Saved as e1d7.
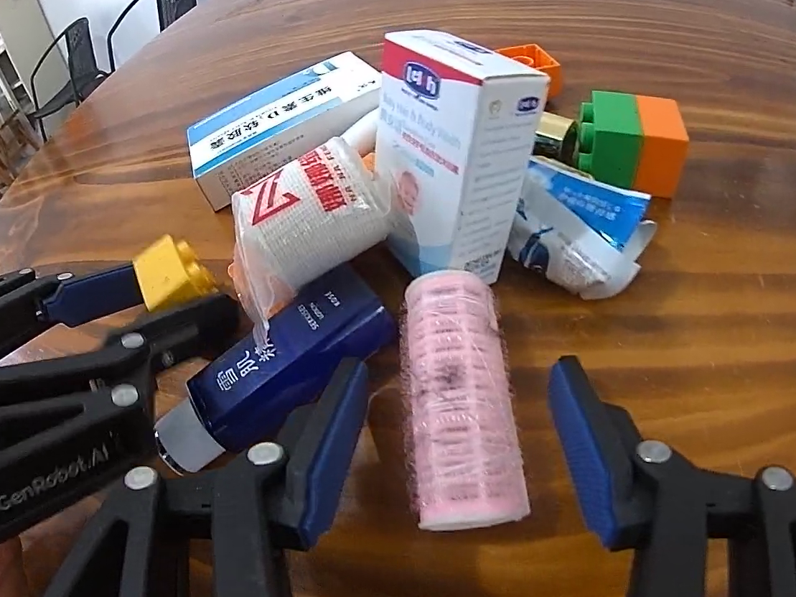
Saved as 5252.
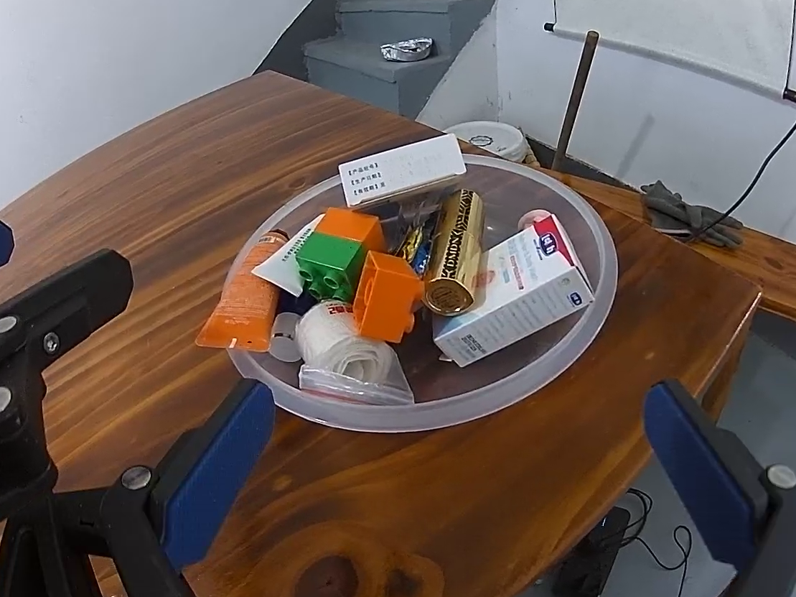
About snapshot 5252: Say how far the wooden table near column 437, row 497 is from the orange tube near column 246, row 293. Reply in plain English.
Around 134 mm.
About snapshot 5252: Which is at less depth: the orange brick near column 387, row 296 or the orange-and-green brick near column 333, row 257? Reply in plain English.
Pretty sure it's the orange brick.
